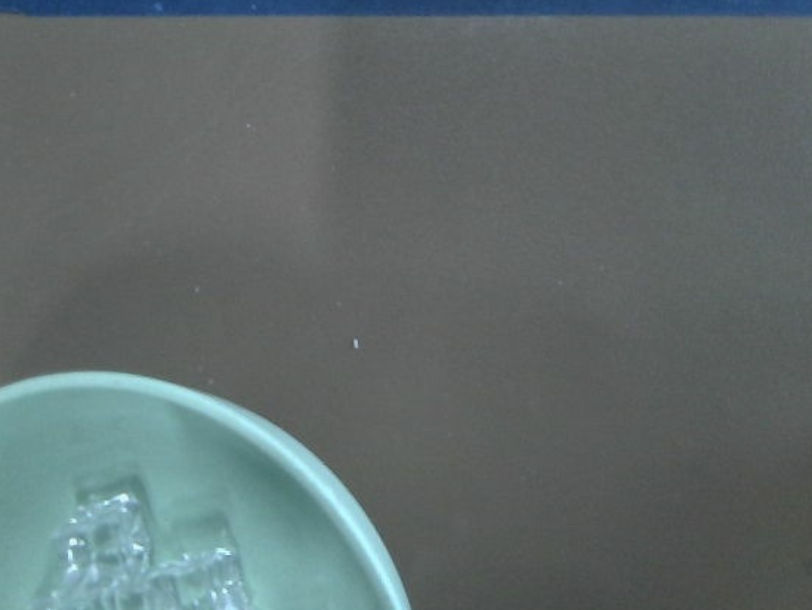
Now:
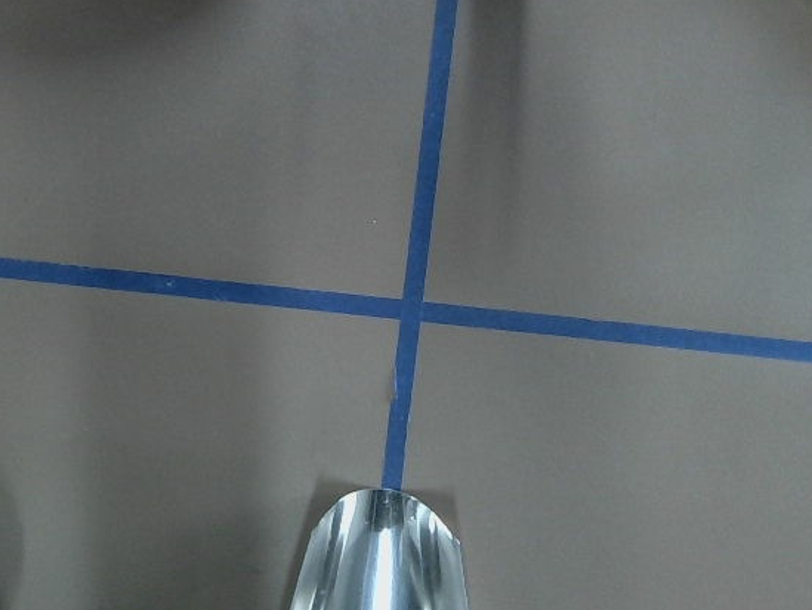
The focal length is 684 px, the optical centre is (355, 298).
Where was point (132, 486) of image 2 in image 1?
[694, 367]
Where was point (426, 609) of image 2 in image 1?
out of view
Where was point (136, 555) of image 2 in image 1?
[704, 496]
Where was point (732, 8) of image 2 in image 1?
out of view
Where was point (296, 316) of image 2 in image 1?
out of view
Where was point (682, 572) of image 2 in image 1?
out of view
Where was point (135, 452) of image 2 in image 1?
[698, 304]
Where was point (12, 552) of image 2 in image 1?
[473, 490]
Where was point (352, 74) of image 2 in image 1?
out of view
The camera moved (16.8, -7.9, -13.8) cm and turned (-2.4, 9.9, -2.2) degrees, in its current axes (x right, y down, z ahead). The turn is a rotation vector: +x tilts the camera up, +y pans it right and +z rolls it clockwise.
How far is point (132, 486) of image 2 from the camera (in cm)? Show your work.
Same point in image 1: (694, 367)
Lens distortion: small
With the camera's turn undone = (694, 367) rotated by (2.4, -9.9, 2.2) degrees = (554, 344)
Shift in x = 554 - 132 = 422 px
Pixels from centre = 554 - 355 = 199 px
Depth = (focal length * move right - pixels from centre * move ahead) / shift = (684 * 16.8 - 199 * (-13.8)) / 422 = (11491.2 - (-2746.2)) / 422 = 14237.4 / 422 = 33.7 cm
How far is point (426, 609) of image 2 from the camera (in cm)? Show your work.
Same point in image 1: out of view, so can't triangulate
Depth by eye ≈ 32.0 cm
